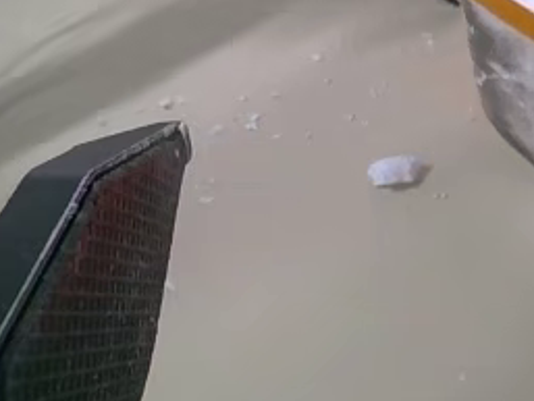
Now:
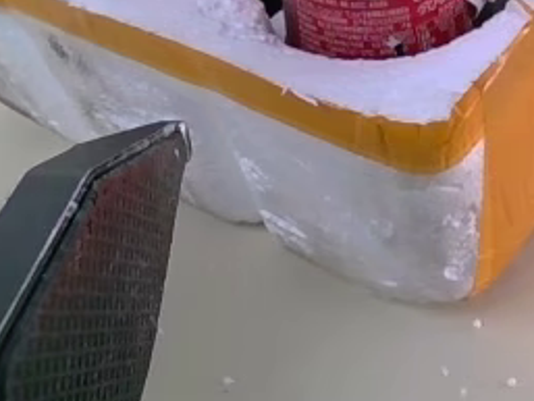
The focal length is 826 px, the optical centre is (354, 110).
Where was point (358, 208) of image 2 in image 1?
out of view
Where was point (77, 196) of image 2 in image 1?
on the gripper
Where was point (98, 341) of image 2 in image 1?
on the gripper
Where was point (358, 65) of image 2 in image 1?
out of view
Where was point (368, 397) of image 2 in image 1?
out of view
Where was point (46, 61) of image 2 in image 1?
out of view
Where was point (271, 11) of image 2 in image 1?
out of view
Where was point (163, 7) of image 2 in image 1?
out of view
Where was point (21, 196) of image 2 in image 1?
on the gripper
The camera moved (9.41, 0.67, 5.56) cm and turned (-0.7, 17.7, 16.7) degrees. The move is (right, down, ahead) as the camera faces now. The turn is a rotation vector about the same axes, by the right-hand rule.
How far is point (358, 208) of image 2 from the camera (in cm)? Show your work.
Match in image 1: out of view, so can't triangulate
Depth by eye: about 20.7 cm
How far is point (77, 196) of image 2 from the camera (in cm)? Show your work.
Match in image 1: it moves with the camera, so can't triangulate
Depth by eye: about 7.4 cm
